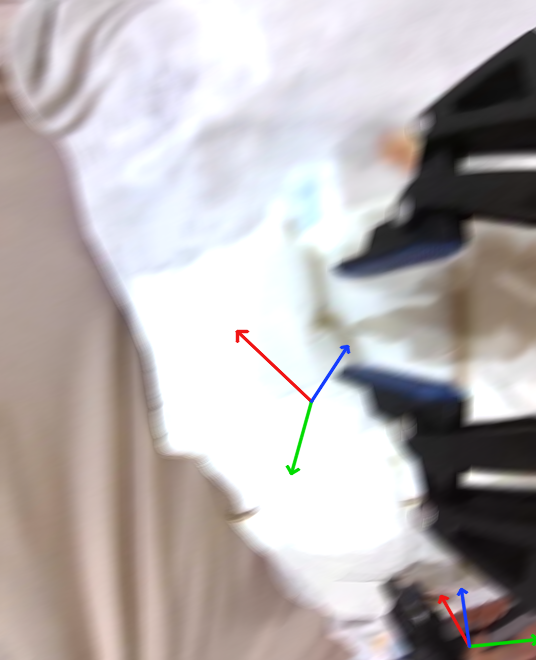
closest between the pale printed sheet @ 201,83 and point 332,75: Point 332,75.
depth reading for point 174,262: 22.9 cm.
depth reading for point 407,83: 9.5 cm.
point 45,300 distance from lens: 26.7 cm.
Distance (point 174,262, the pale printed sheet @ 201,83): 14.2 cm.
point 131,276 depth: 26.6 cm.
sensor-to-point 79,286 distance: 30.5 cm.
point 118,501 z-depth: 27.7 cm.
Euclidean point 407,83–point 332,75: 4.0 cm.
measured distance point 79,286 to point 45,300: 4.9 cm.
